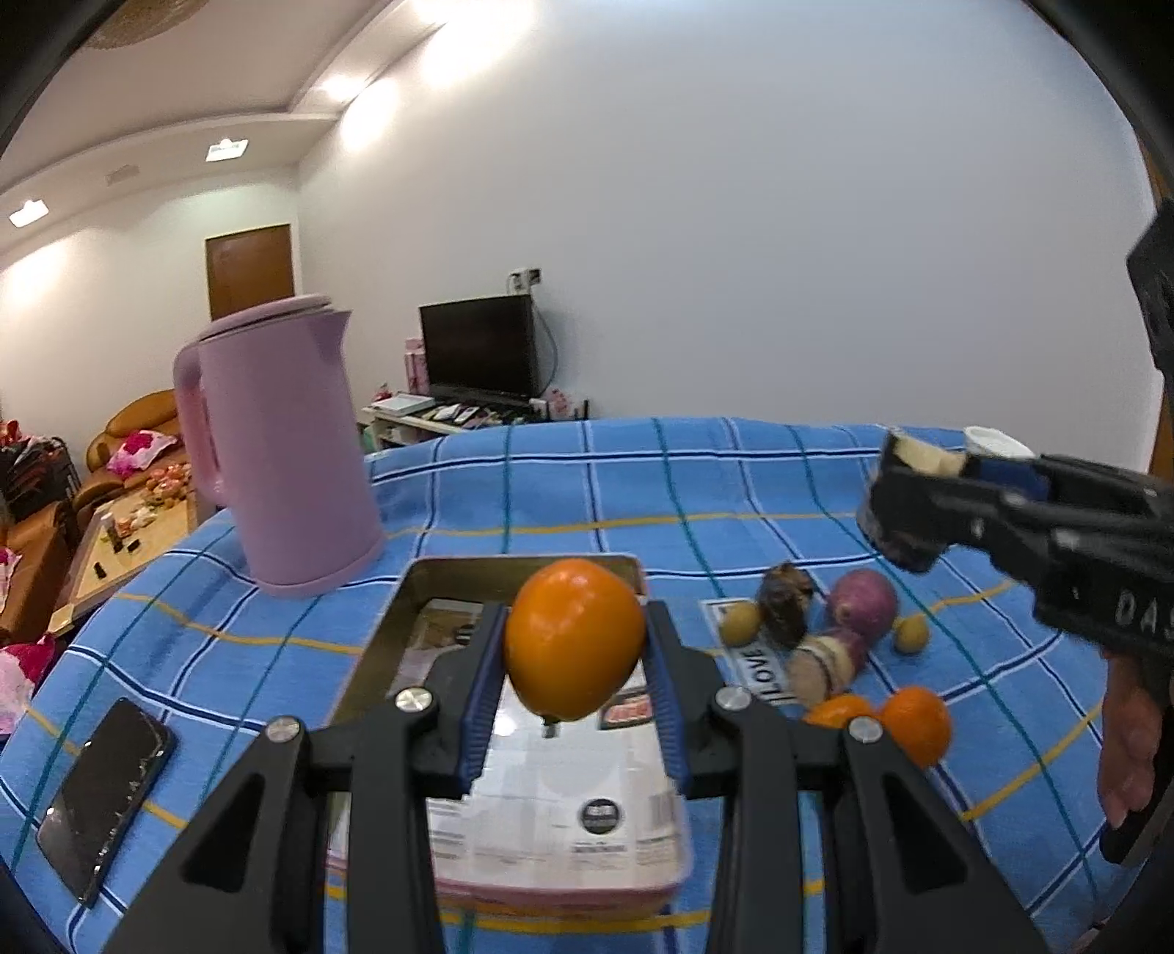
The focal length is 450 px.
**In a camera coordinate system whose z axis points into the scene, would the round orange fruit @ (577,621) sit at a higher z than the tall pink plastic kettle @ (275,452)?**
No

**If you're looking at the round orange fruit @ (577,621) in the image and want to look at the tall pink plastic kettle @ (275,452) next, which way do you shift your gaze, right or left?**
Left

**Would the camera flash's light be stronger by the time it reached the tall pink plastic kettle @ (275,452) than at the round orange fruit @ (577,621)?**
No

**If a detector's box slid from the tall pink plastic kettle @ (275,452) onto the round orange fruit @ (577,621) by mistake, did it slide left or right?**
Right

